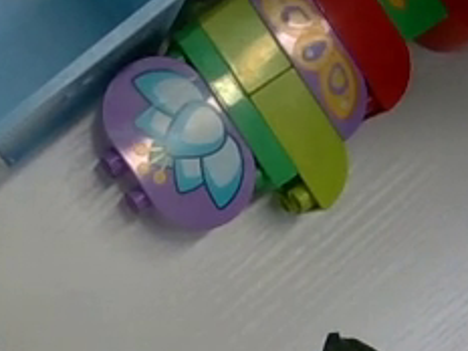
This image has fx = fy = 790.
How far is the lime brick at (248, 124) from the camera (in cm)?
26.9
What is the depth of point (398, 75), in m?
0.27
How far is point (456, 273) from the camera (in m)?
0.31
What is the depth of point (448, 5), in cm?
27.5
